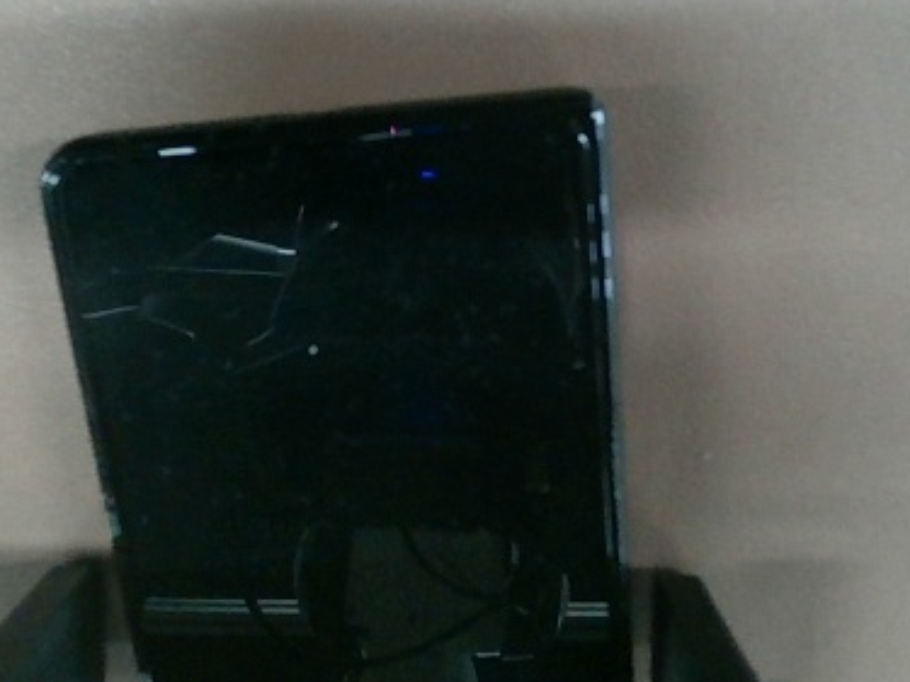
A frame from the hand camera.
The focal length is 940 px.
Q: From the jaws, how far left or right is the black phone at <343, 372>? Measure in cm.
A: Left: 0.3 cm.
